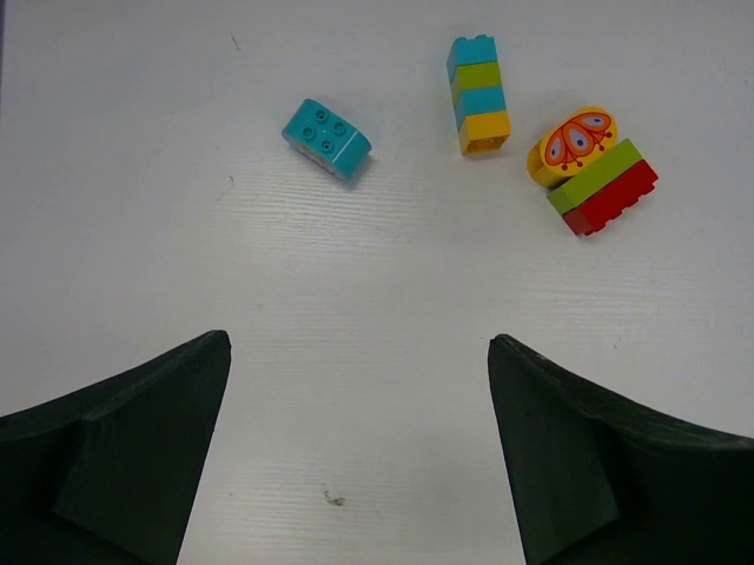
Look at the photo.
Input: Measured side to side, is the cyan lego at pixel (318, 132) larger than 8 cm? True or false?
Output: False.
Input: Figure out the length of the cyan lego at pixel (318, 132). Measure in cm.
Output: 6.0 cm.
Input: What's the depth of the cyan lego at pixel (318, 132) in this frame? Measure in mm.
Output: The depth is 332 mm.
